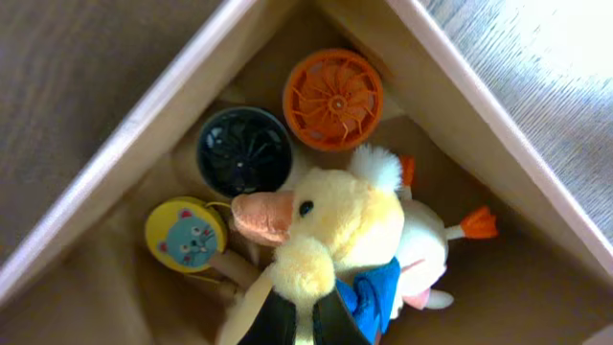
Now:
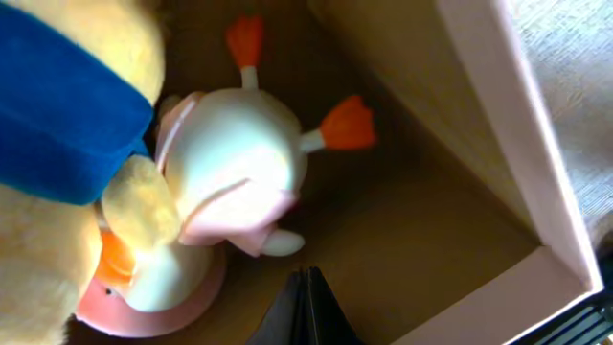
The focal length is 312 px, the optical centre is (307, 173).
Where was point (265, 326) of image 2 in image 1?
on the gripper
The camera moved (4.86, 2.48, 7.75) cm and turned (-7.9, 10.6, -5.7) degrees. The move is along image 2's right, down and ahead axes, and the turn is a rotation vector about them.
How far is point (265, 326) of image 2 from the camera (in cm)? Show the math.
Same point in image 1: it moves with the camera, so can't triangulate
Depth by eye ≈ 6.0 cm
